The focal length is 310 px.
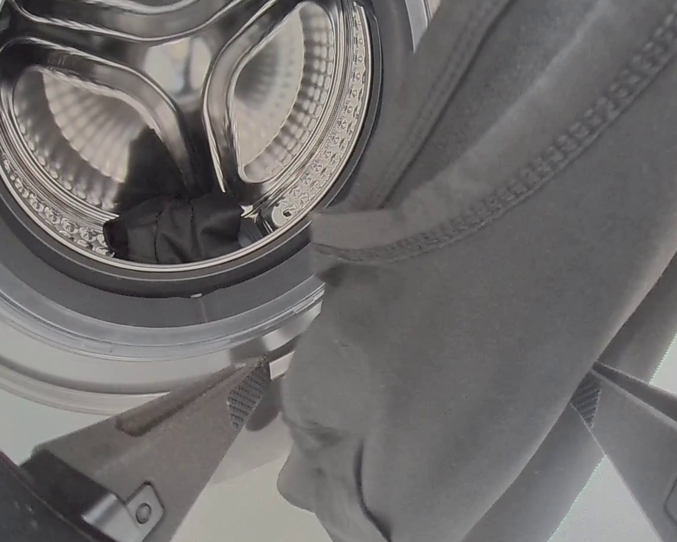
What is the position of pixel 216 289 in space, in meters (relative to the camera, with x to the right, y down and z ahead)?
(-0.102, 0.018, 0.261)

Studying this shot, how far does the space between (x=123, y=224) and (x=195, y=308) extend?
176 mm

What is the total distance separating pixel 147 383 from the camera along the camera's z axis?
22.6 centimetres

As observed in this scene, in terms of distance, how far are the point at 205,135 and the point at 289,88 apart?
0.150 meters

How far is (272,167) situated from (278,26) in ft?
0.712

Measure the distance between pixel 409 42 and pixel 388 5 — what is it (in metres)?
0.029

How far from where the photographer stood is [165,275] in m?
0.254

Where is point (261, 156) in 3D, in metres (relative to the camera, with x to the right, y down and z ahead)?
(-0.128, -0.176, 0.472)

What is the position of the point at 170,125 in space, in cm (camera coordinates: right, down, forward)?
(-22.9, -17.8, 36.2)

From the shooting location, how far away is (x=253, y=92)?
1.316 feet

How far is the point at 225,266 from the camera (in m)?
0.282

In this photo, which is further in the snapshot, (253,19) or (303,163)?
(303,163)

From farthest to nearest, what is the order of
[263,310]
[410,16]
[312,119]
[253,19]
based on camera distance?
[312,119] > [253,19] > [263,310] > [410,16]

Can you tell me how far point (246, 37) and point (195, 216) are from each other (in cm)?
23.9

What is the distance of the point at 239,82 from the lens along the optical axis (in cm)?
37.4

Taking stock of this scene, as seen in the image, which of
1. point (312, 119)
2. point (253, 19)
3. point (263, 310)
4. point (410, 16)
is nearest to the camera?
point (410, 16)

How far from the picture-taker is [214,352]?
0.245m

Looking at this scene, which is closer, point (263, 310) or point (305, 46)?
point (263, 310)

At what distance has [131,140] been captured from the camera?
353 millimetres

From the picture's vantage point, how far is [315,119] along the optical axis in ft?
1.546

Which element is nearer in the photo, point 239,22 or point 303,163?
point 239,22

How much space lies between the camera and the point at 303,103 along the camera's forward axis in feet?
1.493

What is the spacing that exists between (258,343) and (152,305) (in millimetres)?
89
